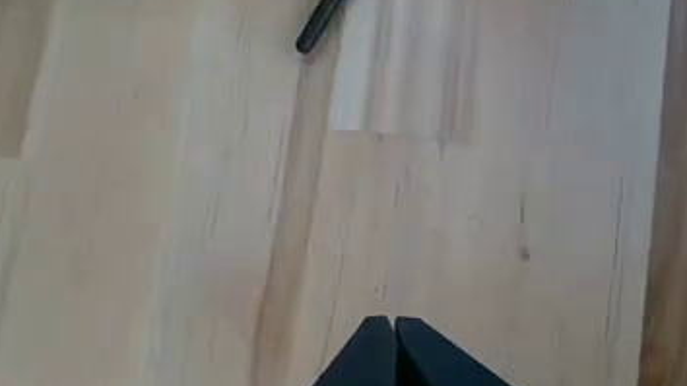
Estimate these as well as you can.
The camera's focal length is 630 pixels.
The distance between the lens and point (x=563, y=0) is 176 mm.
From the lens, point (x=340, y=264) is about 170 mm away.
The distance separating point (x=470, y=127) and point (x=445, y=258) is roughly 37 mm.
